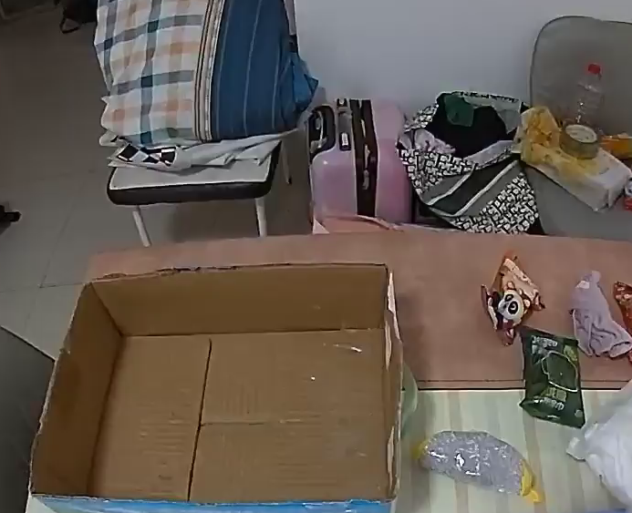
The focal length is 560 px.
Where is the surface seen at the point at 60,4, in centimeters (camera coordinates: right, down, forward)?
(-199.6, -214.2, 383.3)

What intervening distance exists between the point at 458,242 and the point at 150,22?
1.010 meters

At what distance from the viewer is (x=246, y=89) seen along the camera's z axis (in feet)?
4.259

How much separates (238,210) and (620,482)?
161.8 centimetres

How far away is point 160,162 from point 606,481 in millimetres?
1209

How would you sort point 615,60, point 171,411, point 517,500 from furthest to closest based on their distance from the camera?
point 615,60
point 171,411
point 517,500

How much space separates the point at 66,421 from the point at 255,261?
32.9 cm

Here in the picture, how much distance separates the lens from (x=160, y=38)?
129.7 cm

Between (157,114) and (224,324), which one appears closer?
(224,324)

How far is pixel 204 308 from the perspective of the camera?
2.081 feet

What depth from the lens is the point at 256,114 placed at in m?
1.319

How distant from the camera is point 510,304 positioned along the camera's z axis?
2.051 ft

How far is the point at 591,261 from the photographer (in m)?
0.716

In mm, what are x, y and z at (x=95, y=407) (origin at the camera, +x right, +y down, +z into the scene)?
(-254, 159, 586)

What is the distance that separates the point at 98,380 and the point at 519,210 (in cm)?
102.1

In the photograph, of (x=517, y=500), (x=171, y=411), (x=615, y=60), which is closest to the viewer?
(x=517, y=500)

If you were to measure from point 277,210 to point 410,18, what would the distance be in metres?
0.820

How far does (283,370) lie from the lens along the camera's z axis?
62.4 cm

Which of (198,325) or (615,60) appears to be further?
(615,60)

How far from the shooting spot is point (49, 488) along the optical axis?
0.462 meters

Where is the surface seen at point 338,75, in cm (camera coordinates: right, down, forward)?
(5.2, -48.8, 143.7)

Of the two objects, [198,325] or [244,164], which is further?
[244,164]

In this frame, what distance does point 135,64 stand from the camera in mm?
1316
